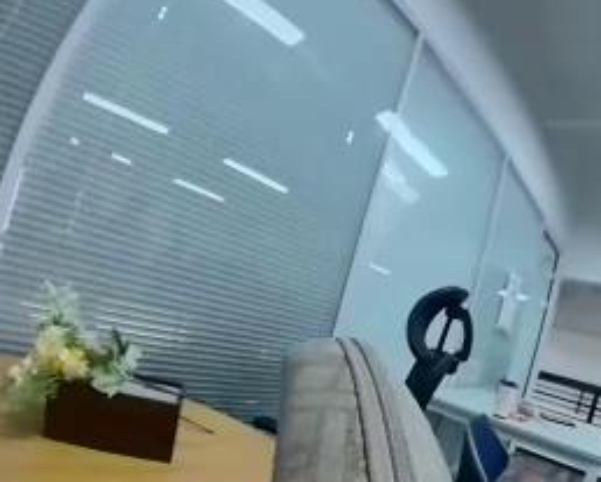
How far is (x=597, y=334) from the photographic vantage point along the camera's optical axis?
341.4 centimetres

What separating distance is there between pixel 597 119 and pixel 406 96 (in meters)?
2.44

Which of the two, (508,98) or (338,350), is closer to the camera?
(338,350)

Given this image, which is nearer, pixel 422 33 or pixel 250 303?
pixel 250 303

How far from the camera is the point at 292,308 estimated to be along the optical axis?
47.59 inches

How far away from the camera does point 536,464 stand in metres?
2.63

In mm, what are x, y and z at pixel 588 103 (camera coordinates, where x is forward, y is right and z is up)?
(2499, 2428, 1367)

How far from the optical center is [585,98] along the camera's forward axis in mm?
2472

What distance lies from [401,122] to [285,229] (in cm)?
76.6

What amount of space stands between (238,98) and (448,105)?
119.4 cm

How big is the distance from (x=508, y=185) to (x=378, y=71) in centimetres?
146.0

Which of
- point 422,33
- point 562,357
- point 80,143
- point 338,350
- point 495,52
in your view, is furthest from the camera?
point 562,357

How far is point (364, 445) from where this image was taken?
73 mm

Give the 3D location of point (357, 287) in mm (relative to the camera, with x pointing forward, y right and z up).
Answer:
(1392, 227, -183)

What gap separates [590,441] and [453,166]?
5.218ft

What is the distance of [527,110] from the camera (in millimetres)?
2418

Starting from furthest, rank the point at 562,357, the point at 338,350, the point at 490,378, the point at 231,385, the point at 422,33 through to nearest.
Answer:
the point at 562,357, the point at 490,378, the point at 422,33, the point at 231,385, the point at 338,350

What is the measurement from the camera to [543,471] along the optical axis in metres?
2.42

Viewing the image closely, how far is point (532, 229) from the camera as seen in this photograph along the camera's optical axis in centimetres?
267.0

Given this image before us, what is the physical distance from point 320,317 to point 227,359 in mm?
388

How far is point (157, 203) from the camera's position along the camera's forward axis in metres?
0.95

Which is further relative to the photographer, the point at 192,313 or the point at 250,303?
the point at 250,303

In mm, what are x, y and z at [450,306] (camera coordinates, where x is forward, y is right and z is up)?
(714, 328, -135)
